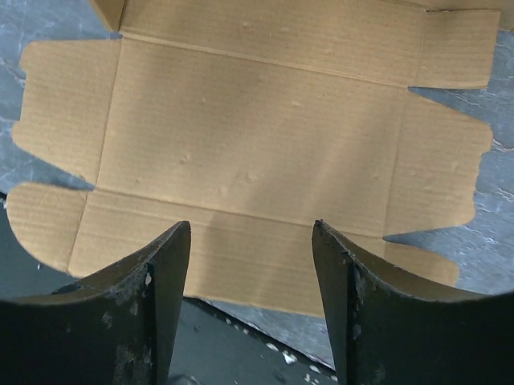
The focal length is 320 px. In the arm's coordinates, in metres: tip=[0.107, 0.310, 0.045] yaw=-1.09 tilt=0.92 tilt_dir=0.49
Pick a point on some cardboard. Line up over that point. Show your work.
Cardboard: pixel (246, 119)
Going straight down, the gripper lands at: (252, 226)
Error right in the picture ≈ -0.002 m
Error up in the picture ≈ 0.063 m
Picture right, in the arm's axes = (cos(yaw), sin(yaw)) = (cos(-1.09), sin(-1.09)) = (0.462, -0.887)
Picture up, in the arm's axes = (-sin(yaw), cos(yaw)) = (0.887, 0.462)
Move = error right * picture right + error up * picture up = -0.002 * (0.462, -0.887) + 0.063 * (0.887, 0.462) = (0.055, 0.031) m
New position = tip + move = (0.107, 0.310) + (0.055, 0.031) = (0.162, 0.341) m
Length of the move = sqrt(0.055^2 + 0.031^2) = 0.063 m
Already lined up (within 0.02 m)? 0.063 >= 0.02, so no
